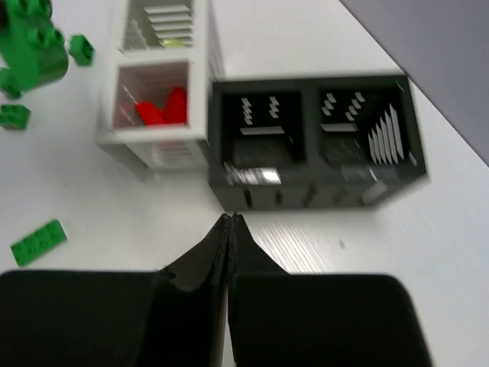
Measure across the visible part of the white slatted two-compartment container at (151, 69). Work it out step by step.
Real span ≈ 10.6 cm
Edge pixels: (107, 79), (210, 92)
Span in pixels = √((210 - 107)² + (92 - 79)²) = 104 px
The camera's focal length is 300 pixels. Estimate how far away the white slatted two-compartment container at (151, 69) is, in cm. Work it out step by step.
Distance = focal length × real span / span in pixels = 300 × 10.6 / 104 = 30.6 cm
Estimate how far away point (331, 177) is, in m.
0.256
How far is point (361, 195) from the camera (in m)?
0.299
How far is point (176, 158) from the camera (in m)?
0.343
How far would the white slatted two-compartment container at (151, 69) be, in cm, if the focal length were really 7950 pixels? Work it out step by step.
Distance = focal length × real span / span in pixels = 7950 × 10.6 / 104 = 810.3 cm
